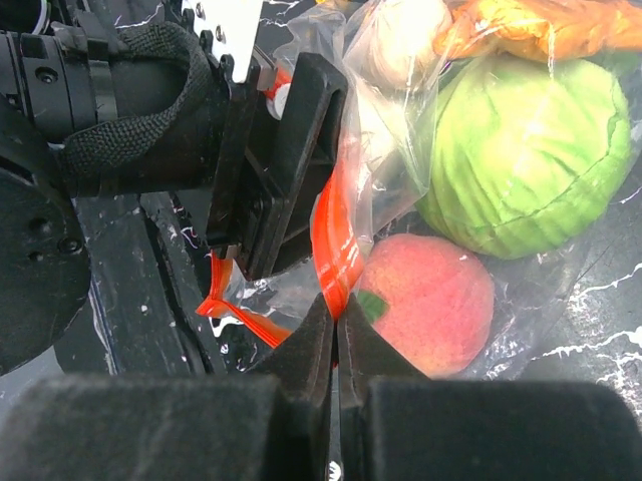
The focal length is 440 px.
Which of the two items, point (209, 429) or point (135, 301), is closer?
point (209, 429)

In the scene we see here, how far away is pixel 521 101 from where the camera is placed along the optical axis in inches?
6.76

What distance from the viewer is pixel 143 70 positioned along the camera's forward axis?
0.498 feet

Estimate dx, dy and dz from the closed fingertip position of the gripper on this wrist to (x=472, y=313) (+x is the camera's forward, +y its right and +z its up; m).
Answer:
(0.077, 0.075, -0.018)

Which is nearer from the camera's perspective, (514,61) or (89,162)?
(89,162)

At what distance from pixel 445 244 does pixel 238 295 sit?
0.492 ft

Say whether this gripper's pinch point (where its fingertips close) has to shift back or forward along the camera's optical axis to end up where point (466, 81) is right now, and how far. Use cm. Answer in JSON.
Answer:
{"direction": "forward", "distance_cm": 3.2}

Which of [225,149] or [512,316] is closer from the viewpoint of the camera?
[225,149]

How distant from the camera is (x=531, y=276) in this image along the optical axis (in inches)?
9.31

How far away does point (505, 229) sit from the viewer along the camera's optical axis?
0.619ft

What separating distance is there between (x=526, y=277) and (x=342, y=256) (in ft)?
0.536

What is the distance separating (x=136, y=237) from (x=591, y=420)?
1.183 ft

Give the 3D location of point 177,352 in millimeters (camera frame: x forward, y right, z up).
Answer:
(328, -107, -83)

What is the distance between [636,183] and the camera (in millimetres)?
224

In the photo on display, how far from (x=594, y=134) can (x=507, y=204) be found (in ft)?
0.140

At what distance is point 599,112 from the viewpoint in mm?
167

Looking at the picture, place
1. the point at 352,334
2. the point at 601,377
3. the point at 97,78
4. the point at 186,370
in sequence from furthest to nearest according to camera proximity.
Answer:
the point at 186,370, the point at 601,377, the point at 97,78, the point at 352,334

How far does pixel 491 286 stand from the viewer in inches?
9.19

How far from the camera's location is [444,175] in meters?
0.193

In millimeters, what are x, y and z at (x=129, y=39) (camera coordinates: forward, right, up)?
(153, -66, 69)

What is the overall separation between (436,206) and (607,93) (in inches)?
3.24

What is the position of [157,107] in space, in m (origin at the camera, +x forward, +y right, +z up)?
(0.154, -0.057, 0.046)

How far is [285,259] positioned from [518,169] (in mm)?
110

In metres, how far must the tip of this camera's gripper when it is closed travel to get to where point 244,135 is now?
0.068

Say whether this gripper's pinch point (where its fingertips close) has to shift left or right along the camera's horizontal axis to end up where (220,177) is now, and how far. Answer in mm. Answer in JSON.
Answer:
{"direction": "left", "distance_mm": 44}

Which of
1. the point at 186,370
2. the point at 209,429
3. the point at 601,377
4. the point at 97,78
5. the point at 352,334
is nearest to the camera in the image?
the point at 209,429

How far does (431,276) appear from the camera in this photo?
0.718ft
